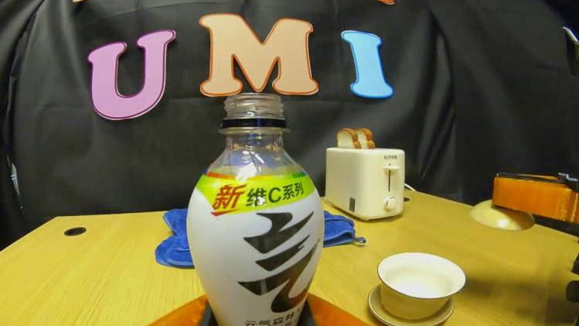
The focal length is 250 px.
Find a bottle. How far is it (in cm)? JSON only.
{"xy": [254, 206], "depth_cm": 8.3}
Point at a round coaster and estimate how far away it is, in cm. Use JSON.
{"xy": [405, 324], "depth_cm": 15.8}
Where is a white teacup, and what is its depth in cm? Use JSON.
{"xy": [423, 278], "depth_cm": 20.1}
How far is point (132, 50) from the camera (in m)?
0.570
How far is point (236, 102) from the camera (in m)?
0.096
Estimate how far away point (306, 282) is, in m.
0.097
